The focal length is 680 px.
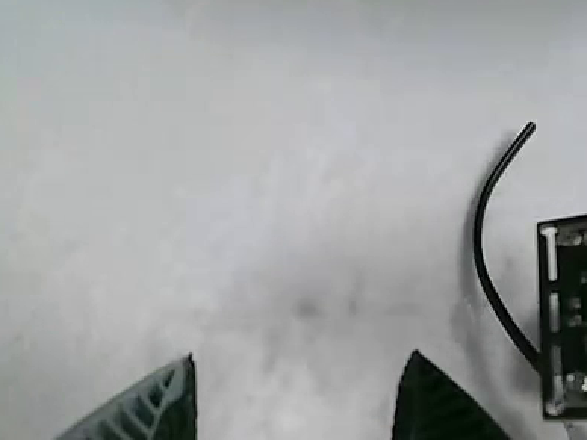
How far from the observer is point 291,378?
235 millimetres

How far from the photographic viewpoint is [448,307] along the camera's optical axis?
0.251m

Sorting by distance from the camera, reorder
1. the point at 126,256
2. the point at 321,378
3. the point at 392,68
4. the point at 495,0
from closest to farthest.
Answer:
the point at 321,378 → the point at 126,256 → the point at 392,68 → the point at 495,0

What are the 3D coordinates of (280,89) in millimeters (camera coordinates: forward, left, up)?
(323, 6, 61)

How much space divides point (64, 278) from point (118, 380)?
5.1cm

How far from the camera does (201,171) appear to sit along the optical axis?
294 mm

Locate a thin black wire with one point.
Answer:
(477, 241)

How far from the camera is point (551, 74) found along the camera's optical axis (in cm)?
32.1

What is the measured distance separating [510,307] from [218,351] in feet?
0.345

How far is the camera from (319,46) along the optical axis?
0.340 metres

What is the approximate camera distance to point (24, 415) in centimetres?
22.9

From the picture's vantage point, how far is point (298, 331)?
0.808 feet

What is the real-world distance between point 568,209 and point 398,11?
5.43 inches

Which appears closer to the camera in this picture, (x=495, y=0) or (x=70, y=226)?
(x=70, y=226)

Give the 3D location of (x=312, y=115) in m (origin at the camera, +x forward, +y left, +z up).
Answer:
(0.311, -0.008, 0.047)

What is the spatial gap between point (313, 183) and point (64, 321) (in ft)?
0.377

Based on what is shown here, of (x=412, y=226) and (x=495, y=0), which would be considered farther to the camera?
(x=495, y=0)

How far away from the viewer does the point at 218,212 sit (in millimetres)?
280
